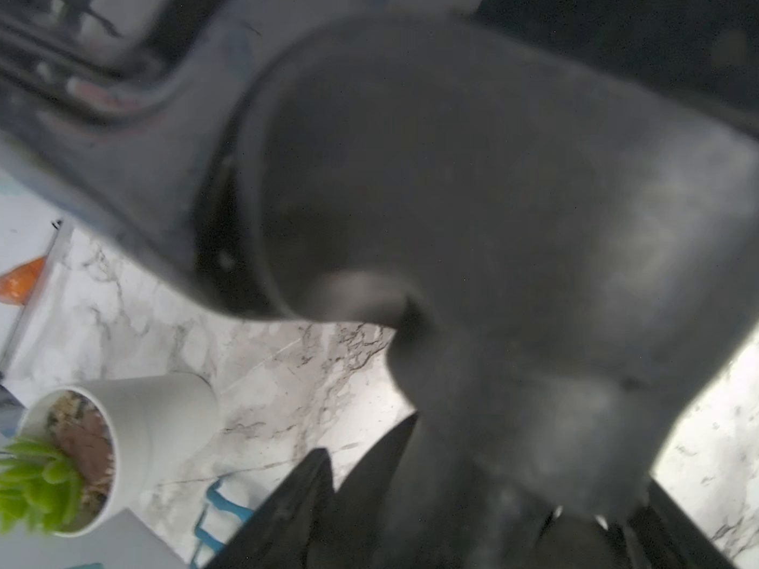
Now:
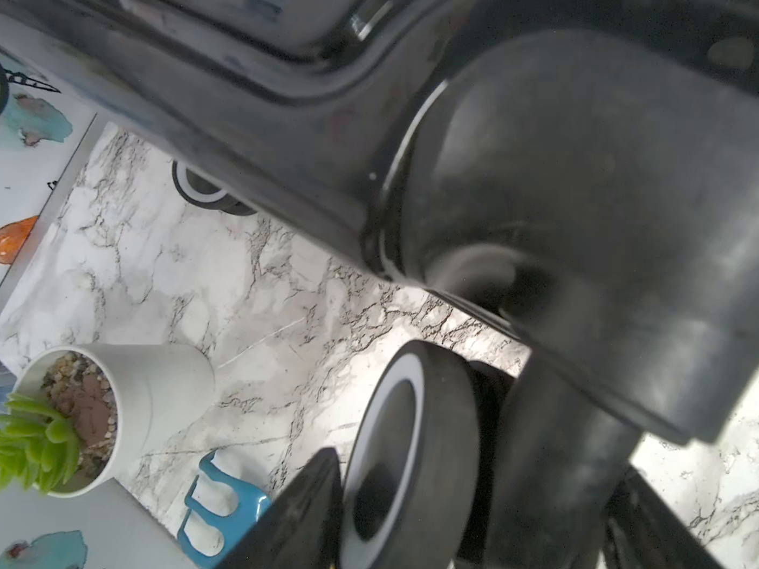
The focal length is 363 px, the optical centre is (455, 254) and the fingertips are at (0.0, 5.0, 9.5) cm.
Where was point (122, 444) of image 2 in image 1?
[121, 480]
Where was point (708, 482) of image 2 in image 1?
[733, 488]
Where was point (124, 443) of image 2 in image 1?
[124, 478]
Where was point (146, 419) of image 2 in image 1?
[146, 453]
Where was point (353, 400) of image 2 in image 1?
[353, 420]
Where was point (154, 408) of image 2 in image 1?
[153, 440]
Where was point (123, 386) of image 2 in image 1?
[119, 422]
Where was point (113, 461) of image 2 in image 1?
[114, 497]
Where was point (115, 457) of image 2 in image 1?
[116, 493]
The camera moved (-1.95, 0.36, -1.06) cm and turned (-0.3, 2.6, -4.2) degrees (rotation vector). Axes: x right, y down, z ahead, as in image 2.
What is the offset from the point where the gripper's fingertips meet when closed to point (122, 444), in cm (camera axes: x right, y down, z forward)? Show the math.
In image 1: (121, 480)
Lens distortion: small
Without the rotation = (121, 480) rotated by (0.3, -2.6, 4.2) degrees = (74, 461)
Parallax in x = 74 - 122 = -48 px
Pixels from centre = 74 - 455 = -381 px
Depth = (focal length * move right - pixels from centre * move ahead) / parallax = (363 * (-1.95) - (-381) * (-1.06)) / (-48) = (-707.85 - 403.86) / (-48) = -1111.71 / (-48) = 23.2 cm
Right of the camera: about -21.5 cm
Down from the camera: about 11.4 cm
From the fingertips = (right, down, depth) - fingertips = (-21.5, 11.4, 23.2) - (0.0, 5.0, 9.5) = (-21.5, 6.4, 13.7) cm
Is that point where the fingertips would close? no
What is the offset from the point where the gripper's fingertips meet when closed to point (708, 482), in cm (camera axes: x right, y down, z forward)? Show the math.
In image 1: (733, 488)
Lens distortion: small
Without the rotation = (733, 488) rotated by (0.3, -2.6, 4.2) degrees = (690, 496)
Parallax in x = 690 - 708 = -18 px
Pixels from centre = 690 - 455 = 235 px
Depth = (focal length * move right - pixels from centre * move ahead) / parallax = (363 * (-1.95) - 235 * (-1.06)) / (-18) = (-707.85 - (-249.1)) / (-18) = -458.75 / (-18) = 25.5 cm
Right of the camera: about 17.8 cm
Down from the camera: about 15.1 cm
From the fingertips = (right, down, depth) - fingertips = (17.8, 15.1, 25.5) - (0.0, 5.0, 9.5) = (17.8, 10.1, 16.0) cm
Is that point where the fingertips would close? no
